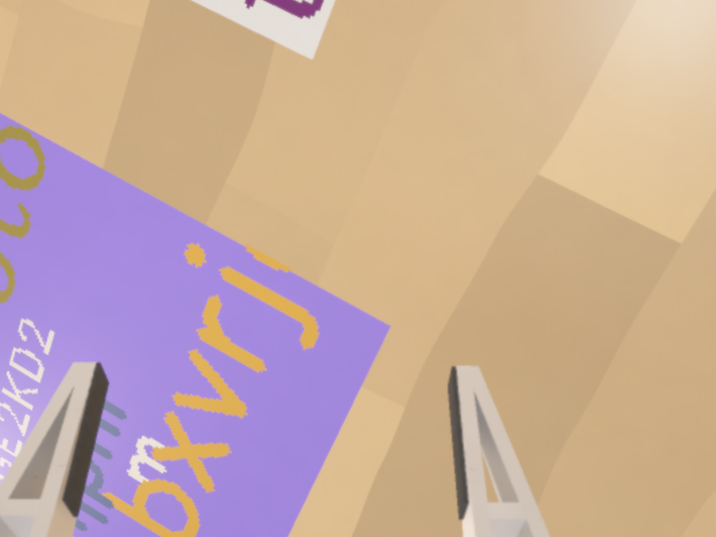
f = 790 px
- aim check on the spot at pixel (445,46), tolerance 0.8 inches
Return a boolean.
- False
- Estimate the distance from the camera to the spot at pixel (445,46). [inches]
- 6.0 inches
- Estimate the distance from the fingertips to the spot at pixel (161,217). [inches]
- 2.8 inches
